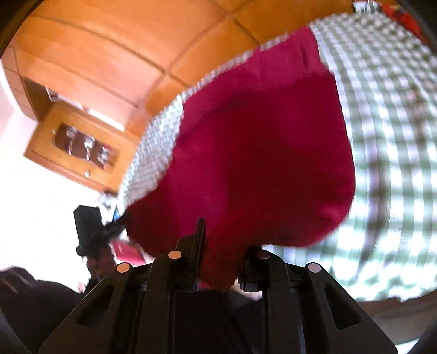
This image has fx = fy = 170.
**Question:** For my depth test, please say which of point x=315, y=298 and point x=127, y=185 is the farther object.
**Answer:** point x=127, y=185

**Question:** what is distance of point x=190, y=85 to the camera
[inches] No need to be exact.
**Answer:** about 26 inches

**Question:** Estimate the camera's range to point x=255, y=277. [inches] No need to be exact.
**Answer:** about 3 inches

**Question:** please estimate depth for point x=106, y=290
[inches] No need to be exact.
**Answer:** about 2 inches

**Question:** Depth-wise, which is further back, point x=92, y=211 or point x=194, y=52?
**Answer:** point x=194, y=52

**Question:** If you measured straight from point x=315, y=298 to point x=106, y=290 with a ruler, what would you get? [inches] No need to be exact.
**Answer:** about 3 inches

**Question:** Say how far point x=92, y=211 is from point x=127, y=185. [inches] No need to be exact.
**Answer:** about 21 inches

